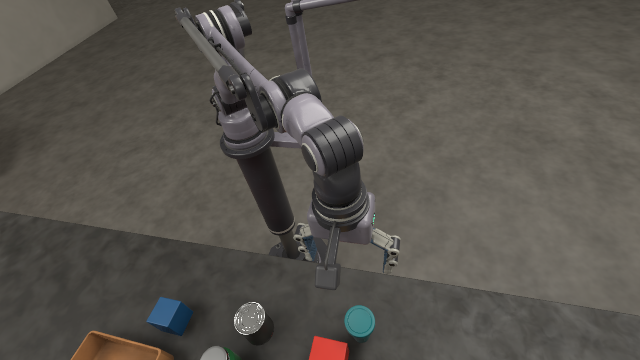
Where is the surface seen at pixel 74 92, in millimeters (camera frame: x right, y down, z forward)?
(-2636, -939, 3365)

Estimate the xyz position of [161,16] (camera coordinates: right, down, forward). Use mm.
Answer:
(-2360, -2435, 4668)

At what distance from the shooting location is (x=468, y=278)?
1.475m

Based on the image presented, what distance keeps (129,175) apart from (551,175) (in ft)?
9.142

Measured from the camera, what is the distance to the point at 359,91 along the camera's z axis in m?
2.637

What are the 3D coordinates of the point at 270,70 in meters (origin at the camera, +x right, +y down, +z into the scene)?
(-0.489, -1.081, 3.094)

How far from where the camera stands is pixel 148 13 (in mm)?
4851

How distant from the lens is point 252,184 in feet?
3.447

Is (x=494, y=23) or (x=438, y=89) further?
(x=494, y=23)

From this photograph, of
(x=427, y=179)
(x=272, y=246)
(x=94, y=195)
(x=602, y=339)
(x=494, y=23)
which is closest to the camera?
(x=602, y=339)

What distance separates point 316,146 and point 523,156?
2.063m

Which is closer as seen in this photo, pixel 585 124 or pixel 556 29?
pixel 585 124

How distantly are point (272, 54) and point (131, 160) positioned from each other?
5.778ft

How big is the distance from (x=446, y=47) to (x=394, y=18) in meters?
0.884

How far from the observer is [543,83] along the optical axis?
237.1cm

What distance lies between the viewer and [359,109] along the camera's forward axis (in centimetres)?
247.0

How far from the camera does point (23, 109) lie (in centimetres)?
326.3

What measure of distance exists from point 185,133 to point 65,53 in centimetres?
309.2

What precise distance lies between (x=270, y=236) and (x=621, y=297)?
163.9cm

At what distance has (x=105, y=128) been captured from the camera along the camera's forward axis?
9.176 ft

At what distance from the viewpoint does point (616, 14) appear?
2.901m

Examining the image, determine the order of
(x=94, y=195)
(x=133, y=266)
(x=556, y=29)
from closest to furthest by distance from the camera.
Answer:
(x=133, y=266) → (x=94, y=195) → (x=556, y=29)
